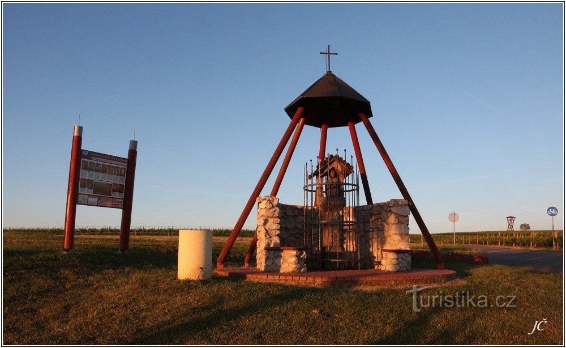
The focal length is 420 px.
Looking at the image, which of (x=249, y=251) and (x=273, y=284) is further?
(x=249, y=251)

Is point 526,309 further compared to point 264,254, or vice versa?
point 264,254

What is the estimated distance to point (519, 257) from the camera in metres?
20.7

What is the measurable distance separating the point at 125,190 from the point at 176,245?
14.2 ft

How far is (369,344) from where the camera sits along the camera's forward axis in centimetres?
565

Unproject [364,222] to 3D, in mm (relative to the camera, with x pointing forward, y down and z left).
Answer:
(11688, 1341, -2267)

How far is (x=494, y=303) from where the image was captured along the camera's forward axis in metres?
7.50

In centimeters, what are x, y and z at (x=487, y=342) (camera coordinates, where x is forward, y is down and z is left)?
(576, 230, -279)

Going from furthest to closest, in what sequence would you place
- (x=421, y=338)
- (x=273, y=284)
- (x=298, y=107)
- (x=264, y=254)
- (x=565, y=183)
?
(x=298, y=107), (x=264, y=254), (x=273, y=284), (x=565, y=183), (x=421, y=338)

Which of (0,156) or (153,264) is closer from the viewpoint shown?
(0,156)

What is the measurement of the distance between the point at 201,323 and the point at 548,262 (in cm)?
1608

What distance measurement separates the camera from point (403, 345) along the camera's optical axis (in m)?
5.57

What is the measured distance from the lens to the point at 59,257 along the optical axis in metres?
11.0

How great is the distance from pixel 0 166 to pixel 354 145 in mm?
9371

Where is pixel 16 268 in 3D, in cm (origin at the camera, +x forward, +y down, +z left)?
(948, 213, 600)

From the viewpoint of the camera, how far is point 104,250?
13086 millimetres

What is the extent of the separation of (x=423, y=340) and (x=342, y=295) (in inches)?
82.2

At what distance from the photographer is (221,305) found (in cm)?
715

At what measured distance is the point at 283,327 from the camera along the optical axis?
6125 mm

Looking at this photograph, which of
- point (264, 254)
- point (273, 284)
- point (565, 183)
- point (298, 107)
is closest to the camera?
point (565, 183)

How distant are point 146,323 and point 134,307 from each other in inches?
35.1

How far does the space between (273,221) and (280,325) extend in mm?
4783

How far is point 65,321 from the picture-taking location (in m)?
6.71
